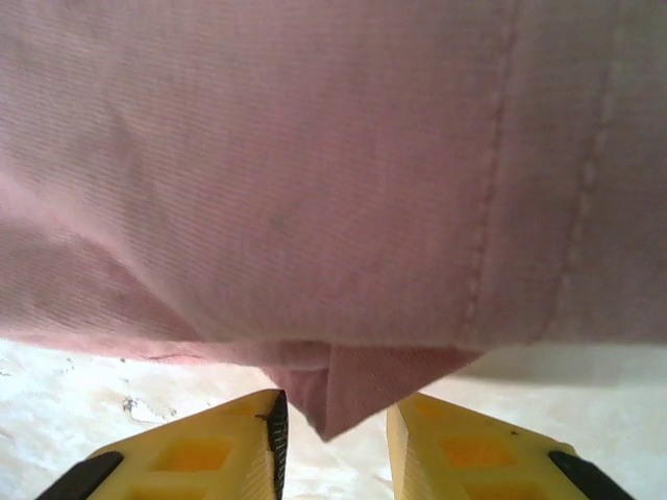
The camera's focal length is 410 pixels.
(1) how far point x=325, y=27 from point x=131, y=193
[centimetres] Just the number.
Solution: 4.2
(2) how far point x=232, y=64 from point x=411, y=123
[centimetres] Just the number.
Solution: 2.9
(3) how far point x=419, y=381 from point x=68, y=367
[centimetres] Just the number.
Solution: 13.2
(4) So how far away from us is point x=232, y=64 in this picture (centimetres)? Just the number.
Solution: 6.3
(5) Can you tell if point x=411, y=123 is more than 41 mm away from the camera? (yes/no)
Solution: Yes.
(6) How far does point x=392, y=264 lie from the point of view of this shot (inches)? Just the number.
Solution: 2.6
